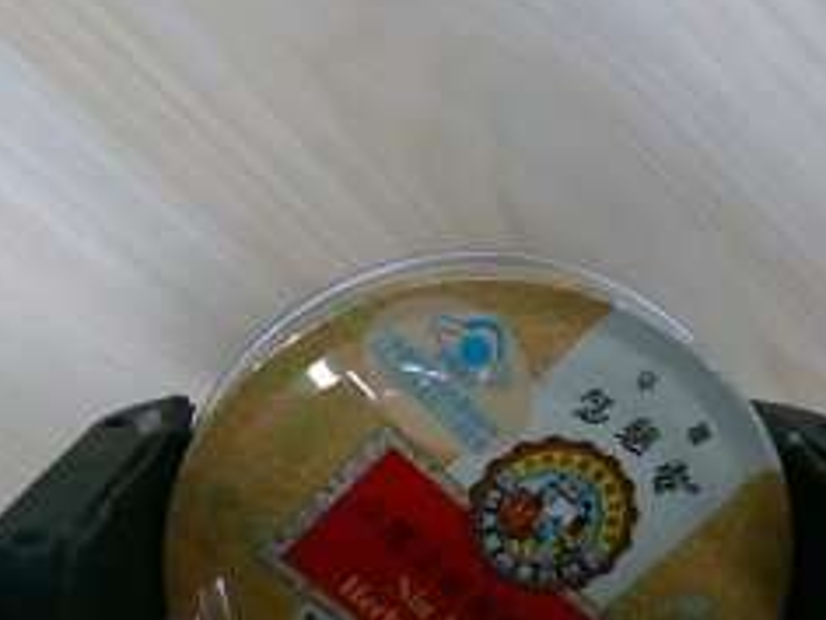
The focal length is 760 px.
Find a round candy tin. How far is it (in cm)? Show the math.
Position in the image: (477, 523)
Edge pixels: (169, 535), (789, 535)
Size in the image = 789 - 169 = 620 px
Actual size ≈ 6.1 cm
Distance from the camera = focal length · actual size / size in the image = 760 · 6.1 / 620 = 7.5 cm
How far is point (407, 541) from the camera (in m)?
0.072
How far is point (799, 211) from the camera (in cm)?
14.4
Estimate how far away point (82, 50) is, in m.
0.124
